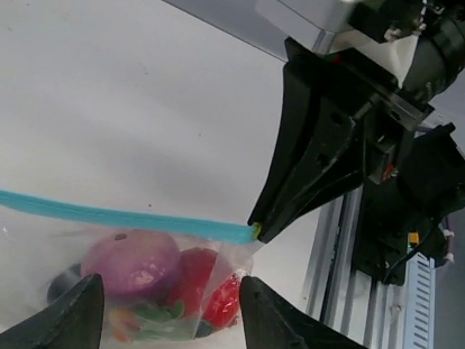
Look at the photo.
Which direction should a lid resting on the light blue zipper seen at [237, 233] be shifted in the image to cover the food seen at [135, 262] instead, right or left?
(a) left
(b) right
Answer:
a
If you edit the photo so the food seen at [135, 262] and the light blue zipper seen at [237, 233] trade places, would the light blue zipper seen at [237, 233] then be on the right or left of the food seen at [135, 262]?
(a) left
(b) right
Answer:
a
